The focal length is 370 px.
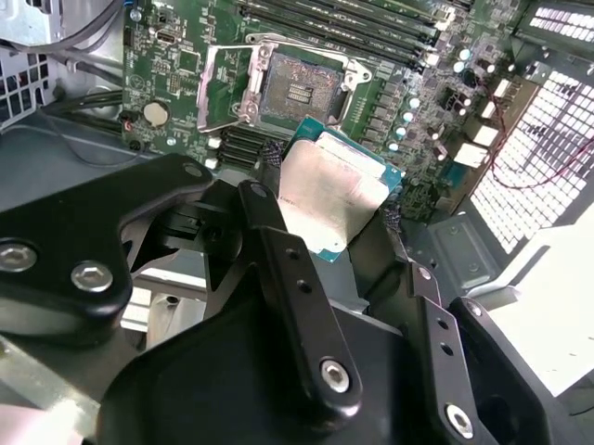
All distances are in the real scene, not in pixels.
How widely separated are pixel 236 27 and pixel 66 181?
0.569 feet

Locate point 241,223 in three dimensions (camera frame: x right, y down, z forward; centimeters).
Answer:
(-1.5, 0.1, 10.2)

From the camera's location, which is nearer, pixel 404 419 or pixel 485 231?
pixel 404 419

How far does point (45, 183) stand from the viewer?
268 mm

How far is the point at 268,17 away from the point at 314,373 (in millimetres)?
274

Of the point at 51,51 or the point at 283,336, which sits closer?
the point at 283,336

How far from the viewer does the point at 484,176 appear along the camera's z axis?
0.305m

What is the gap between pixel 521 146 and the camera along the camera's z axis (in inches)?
10.56

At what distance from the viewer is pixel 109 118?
13.29 inches

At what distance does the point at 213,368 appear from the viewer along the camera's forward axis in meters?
0.062

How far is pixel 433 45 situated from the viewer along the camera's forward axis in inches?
10.70

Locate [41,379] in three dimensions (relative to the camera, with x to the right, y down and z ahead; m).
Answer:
(-0.041, 0.026, 0.059)

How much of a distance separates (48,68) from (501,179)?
1.234 feet

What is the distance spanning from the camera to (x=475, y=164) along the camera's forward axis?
12.02 inches

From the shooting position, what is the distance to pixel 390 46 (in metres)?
0.281

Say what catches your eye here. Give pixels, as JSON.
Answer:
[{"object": "thin silvery cpu cover", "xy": [205, 89]}]

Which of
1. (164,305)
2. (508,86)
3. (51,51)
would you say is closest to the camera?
(51,51)

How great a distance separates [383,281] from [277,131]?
0.226m
